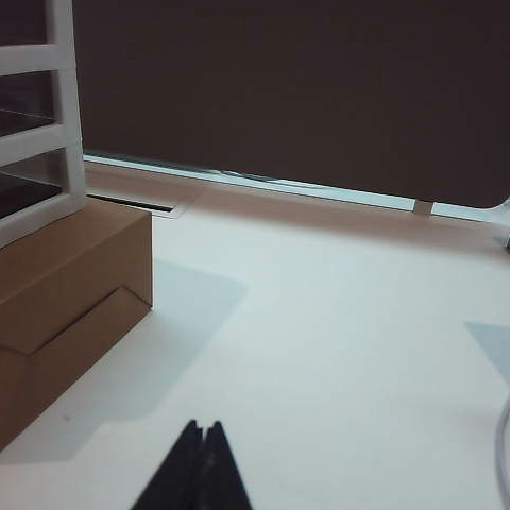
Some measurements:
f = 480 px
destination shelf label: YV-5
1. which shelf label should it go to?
it should go to the shelf labelled YV-5.
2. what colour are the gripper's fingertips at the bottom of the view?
the gripper's fingertips are black.
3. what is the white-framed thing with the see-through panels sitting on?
it's sitting on top of a brown cardboard box.
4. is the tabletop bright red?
no, it's white
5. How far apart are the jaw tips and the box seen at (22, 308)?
The gap between the jaw tips and the box seen at (22, 308) is about 20.9 centimeters.
